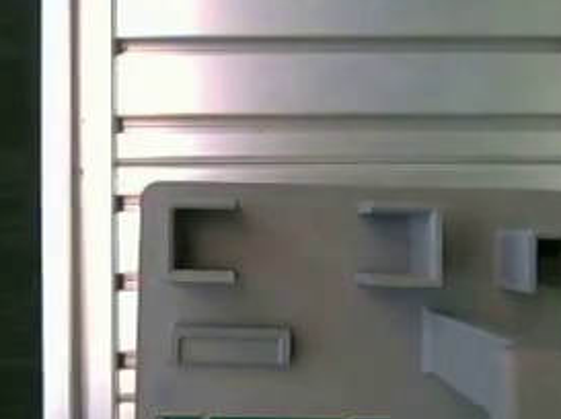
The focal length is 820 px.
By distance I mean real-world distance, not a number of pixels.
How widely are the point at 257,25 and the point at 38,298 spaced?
90.9cm

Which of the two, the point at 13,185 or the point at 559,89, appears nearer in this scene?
the point at 559,89

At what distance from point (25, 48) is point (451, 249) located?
0.98 metres

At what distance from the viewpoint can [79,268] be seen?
40.8 cm

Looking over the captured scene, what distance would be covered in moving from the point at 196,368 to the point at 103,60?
0.531 feet

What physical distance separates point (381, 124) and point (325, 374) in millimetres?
129

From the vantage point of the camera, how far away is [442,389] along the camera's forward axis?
0.41 m

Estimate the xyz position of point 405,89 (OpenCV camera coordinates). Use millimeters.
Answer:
(63, -61, 419)

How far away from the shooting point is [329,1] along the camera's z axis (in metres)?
0.42

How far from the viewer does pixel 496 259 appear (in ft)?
1.35

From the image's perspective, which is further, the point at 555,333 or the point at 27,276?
the point at 27,276

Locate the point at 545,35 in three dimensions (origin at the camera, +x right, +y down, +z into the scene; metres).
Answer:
(0.134, -0.088, 0.424)

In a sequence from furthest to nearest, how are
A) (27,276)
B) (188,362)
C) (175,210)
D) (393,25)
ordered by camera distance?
(27,276) > (393,25) > (188,362) > (175,210)

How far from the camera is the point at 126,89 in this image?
0.41 metres

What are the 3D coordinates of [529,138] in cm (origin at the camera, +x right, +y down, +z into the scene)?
(12.6, -3.6, 42.3)

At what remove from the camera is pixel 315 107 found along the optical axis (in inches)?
16.39

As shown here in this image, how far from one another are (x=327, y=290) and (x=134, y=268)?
97mm

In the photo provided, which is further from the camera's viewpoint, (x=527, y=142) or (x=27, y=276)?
(x=27, y=276)

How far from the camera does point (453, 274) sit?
0.41m

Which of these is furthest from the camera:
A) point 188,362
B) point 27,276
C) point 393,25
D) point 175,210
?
point 27,276

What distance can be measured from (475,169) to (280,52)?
0.12 m

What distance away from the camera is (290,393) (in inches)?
15.91

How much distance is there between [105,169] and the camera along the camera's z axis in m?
0.41
